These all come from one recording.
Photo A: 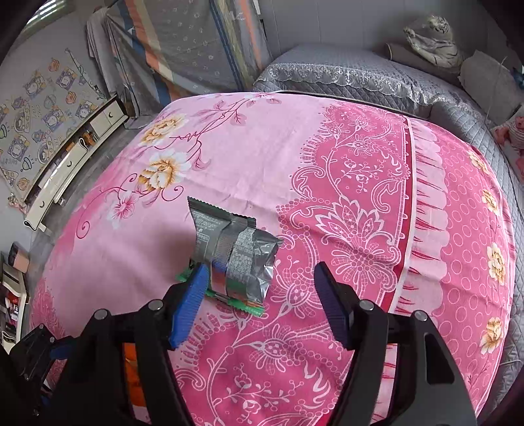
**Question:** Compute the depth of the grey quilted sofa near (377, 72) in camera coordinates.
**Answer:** The camera is 738 millimetres from the grey quilted sofa near (377, 72).

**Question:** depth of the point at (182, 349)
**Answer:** I'd say 132 millimetres.

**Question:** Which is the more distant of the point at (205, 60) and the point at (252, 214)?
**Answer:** The point at (205, 60), it's more distant.

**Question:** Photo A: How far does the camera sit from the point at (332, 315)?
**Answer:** Estimated at 81 millimetres.

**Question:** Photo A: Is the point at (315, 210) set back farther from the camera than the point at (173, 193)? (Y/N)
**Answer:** N

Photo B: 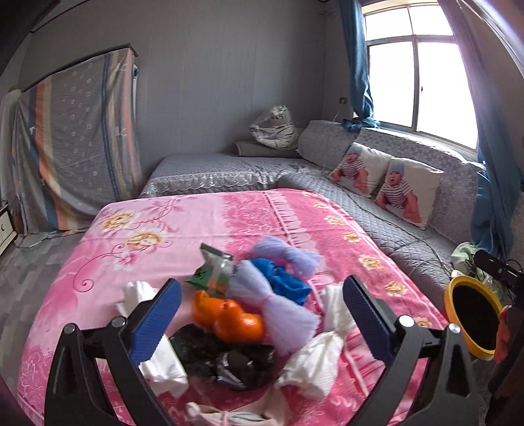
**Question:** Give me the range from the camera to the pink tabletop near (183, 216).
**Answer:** Roughly 475 millimetres.

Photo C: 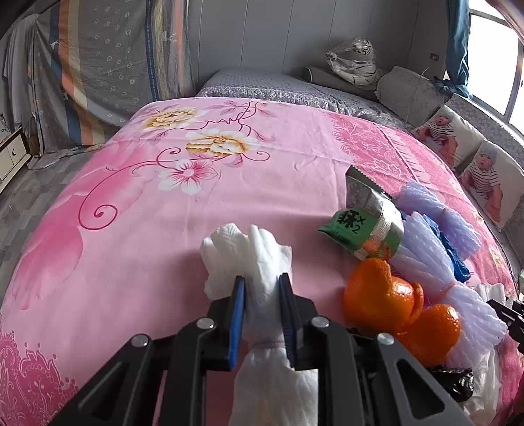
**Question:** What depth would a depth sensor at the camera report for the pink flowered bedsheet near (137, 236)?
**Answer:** About 159 millimetres from the camera.

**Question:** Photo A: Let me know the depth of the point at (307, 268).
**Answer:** Approximately 156 millimetres.

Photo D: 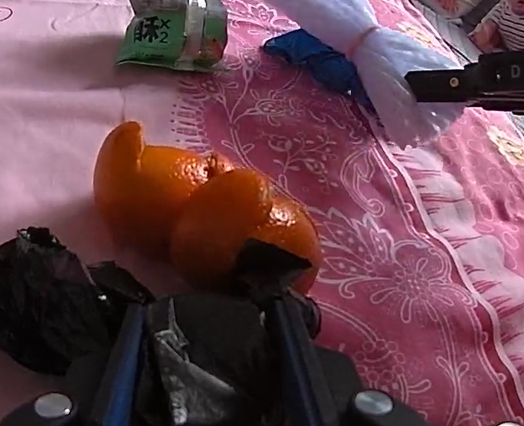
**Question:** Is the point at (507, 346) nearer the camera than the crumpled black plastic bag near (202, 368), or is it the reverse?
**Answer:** Closer: the crumpled black plastic bag near (202, 368)

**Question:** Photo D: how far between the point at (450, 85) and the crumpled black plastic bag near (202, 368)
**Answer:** Best guess: 208 millimetres.

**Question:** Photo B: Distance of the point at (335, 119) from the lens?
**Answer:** Around 1917 millimetres.

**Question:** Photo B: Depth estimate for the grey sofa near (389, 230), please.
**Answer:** 766 millimetres, roughly.

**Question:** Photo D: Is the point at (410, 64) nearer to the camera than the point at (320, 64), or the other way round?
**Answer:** The point at (410, 64) is nearer the lens.

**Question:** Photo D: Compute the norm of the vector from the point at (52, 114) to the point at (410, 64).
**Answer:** Close to 204 millimetres.

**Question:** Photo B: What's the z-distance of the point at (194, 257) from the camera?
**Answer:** 347 millimetres.

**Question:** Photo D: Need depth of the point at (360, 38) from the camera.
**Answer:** Its depth is about 270 millimetres.

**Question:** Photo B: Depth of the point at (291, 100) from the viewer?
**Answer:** 2151 millimetres, roughly.

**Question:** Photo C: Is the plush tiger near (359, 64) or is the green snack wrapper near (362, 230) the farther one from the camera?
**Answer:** The plush tiger, I'd say.

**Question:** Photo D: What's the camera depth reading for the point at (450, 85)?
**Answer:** 241 millimetres, roughly.

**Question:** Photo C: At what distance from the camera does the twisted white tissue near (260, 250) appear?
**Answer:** The depth is 124 millimetres.

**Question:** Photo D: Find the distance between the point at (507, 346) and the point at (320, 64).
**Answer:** Estimated: 223 millimetres.

